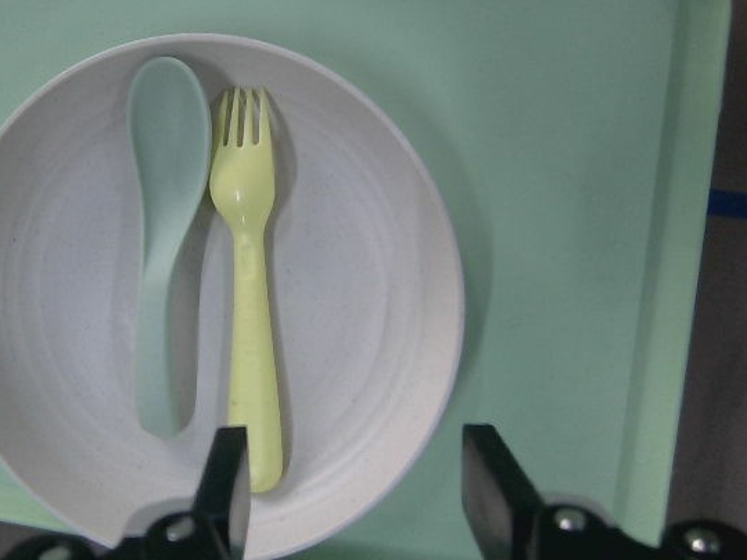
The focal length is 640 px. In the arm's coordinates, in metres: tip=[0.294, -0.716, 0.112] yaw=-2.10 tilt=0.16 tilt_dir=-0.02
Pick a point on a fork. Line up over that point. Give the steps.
Fork: pixel (243, 175)
Going straight down, the gripper lands at: (358, 382)
Error right in the image: about -0.043 m
Error up in the image: about 0.083 m
Image right, in the arm's axes = (cos(yaw), sin(yaw)) = (cos(-2.10), sin(-2.10)) = (-0.505, -0.863)
Image up, in the arm's axes = (-sin(yaw), cos(yaw)) = (0.863, -0.505)
Move = error right * image right + error up * image up = -0.043 * (-0.505, -0.863) + 0.083 * (0.863, -0.505) = (0.093, -0.005) m
New position = tip + move = (0.294, -0.716) + (0.093, -0.005) = (0.387, -0.721) m
Length of the move = sqrt(0.093^2 + (-0.005)^2) = 0.093 m
Lined up before moving (within 0.02 m)? 0.093 >= 0.02, so no
